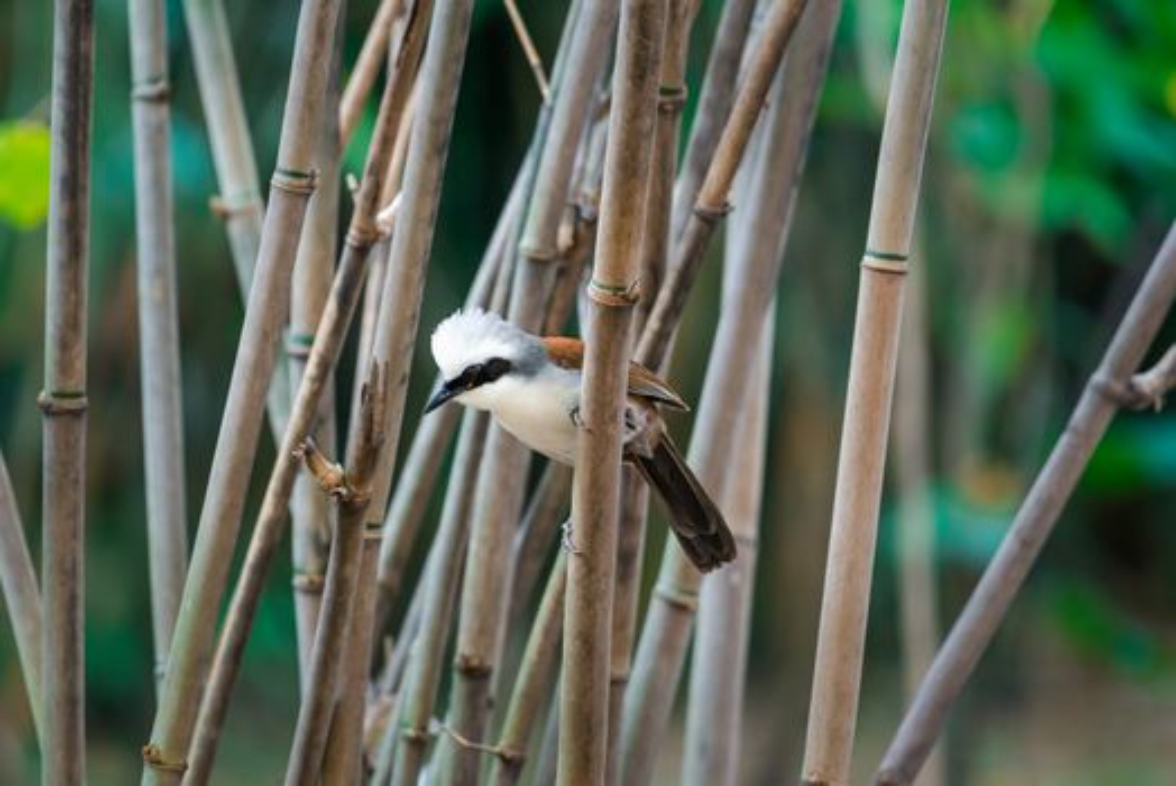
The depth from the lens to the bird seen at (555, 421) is 1.8 meters.
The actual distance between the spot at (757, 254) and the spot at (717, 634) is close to 0.3 meters.
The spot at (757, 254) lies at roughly 1.8 meters from the camera.
